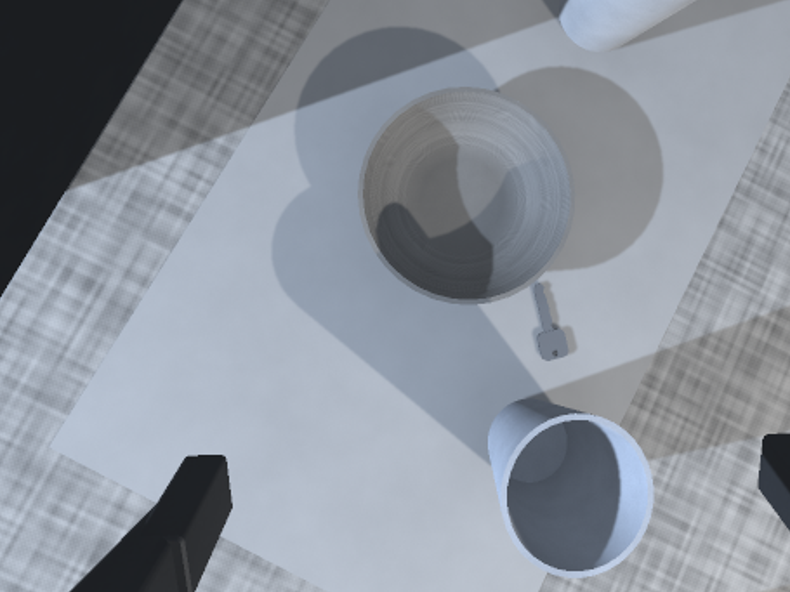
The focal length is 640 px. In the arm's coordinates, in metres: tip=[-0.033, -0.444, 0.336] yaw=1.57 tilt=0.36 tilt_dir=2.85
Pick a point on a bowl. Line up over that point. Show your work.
Bowl: pixel (466, 195)
Going straight down, the gripper lands at: (413, 337)
Gap right in the image ~ 0.037 m
Gap up in the image ~ 0.090 m
Image right, in the arm's axes = (cos(yaw), sin(yaw)) = (cos(1.57), sin(1.57)) = (0.001, 1.000)
Image up, in the arm's axes = (-sin(yaw), cos(yaw)) = (-1.000, 0.001)
Move = gap right * image right + gap up * image up = 0.037 * (0.001, 1.000) + 0.090 * (-1.000, 0.001) = (-0.090, 0.037) m
New position = tip + move = (-0.033, -0.444) + (-0.090, 0.037) = (-0.123, -0.407) m
Distance to move = sqrt((-0.090)**2 + 0.037**2) = 0.097 m
Already lined up (within 0.02 m)? 0.097 >= 0.02, so no
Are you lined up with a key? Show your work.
Key: pixel (549, 334)
Going straight down, the gripper lands at: (413, 337)
Gap right in the image ~ 0.088 m
Gap up in the image ~ -0.002 m
Image right, in the arm's axes = (cos(yaw), sin(yaw)) = (cos(1.57), sin(1.57)) = (0.001, 1.000)
Image up, in the arm's axes = (-sin(yaw), cos(yaw)) = (-1.000, 0.001)
Move = gap right * image right + gap up * image up = 0.088 * (0.001, 1.000) + (-0.002) * (-1.000, 0.001) = (0.002, 0.088) m
New position = tip + move = (-0.033, -0.444) + (0.002, 0.088) = (-0.031, -0.356) m
Distance to move = sqrt(0.002**2 + 0.088**2) = 0.088 m
Lined up (within 0.02 m)? 0.088 >= 0.02, so no
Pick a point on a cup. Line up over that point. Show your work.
Cup: pixel (568, 486)
Going straight down, the gripper lands at: (413, 337)
Gap right in the image ~ 0.089 m
Gap up in the image ~ -0.090 m
Image right, in the arm's axes = (cos(yaw), sin(yaw)) = (cos(1.57), sin(1.57)) = (0.001, 1.000)
Image up, in the arm's axes = (-sin(yaw), cos(yaw)) = (-1.000, 0.001)
Move = gap right * image right + gap up * image up = 0.089 * (0.001, 1.000) + (-0.090) * (-1.000, 0.001) = (0.090, 0.089) m
New position = tip + move = (-0.033, -0.444) + (0.090, 0.089) = (0.057, -0.355) m
Distance to move = sqrt(0.090**2 + 0.089**2) = 0.127 m
Already lined up (within 0.02 m)? 0.127 >= 0.02, so no
